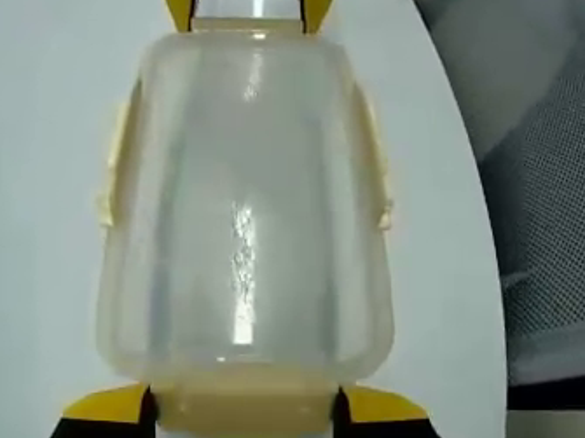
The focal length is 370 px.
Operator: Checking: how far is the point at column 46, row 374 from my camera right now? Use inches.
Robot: 7.2 inches or so.
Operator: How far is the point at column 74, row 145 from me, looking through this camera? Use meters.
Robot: It's 0.248 meters away.
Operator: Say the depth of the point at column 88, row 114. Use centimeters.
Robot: 26.1 centimeters, roughly.
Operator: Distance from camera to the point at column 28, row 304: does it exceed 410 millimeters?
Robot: no
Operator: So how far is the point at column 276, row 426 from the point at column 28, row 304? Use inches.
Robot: Straight line: 7.5 inches.
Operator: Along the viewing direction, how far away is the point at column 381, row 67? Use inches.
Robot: About 12.8 inches from the camera.
